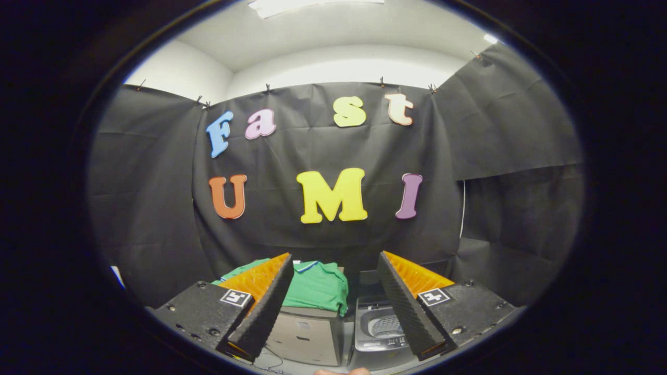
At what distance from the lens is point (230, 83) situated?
3.583ft

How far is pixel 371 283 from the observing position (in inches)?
19.77

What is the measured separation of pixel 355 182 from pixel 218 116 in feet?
3.695

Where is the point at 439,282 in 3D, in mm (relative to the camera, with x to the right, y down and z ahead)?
(66, 70, 77)

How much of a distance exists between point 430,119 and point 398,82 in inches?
15.43

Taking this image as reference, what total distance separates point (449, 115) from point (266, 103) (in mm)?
1142

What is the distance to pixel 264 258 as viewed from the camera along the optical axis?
0.892 metres

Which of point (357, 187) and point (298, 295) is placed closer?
point (298, 295)

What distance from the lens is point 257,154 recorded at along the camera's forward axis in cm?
86.1

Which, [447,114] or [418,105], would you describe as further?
[418,105]

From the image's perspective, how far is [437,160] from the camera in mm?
851

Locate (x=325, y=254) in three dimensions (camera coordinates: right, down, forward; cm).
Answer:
(-7.1, 42.6, 89.6)

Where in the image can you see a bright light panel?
(281, 6)

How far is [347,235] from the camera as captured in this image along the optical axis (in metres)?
0.873

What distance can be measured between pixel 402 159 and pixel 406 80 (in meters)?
0.719

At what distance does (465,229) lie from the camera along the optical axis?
2.478 feet

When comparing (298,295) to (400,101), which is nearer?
(298,295)

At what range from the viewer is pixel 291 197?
85.1 cm

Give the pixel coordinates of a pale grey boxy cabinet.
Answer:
(308, 336)
